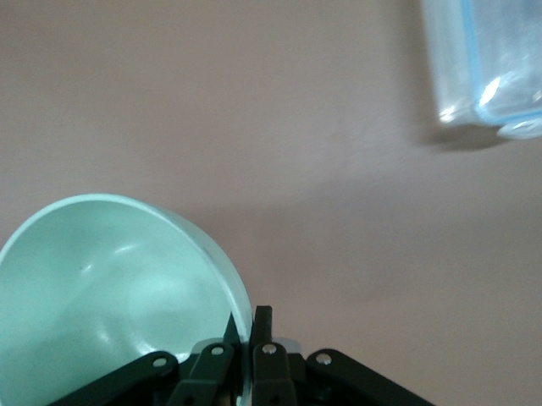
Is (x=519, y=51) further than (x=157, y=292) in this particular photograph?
Yes

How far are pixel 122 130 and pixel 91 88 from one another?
2.18 inches

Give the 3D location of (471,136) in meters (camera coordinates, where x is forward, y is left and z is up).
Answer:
(0.352, -0.215, 0.074)

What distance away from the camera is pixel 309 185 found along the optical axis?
0.355 metres

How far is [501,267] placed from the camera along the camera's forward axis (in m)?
0.360

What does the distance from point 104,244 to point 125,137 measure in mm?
208

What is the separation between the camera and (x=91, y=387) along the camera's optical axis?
0.097m

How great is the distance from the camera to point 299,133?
352mm

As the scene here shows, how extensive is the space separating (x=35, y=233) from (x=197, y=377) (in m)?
0.108

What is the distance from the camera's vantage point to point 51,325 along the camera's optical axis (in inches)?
6.71

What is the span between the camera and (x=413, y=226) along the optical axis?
0.358 m

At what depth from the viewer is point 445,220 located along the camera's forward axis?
35.7cm

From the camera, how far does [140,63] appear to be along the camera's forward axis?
34.7cm

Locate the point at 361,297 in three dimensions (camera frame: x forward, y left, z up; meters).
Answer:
(0.363, -0.098, -0.103)

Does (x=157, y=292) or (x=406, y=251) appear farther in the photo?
(x=406, y=251)

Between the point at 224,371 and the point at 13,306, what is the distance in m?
0.122

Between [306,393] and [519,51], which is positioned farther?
[519,51]
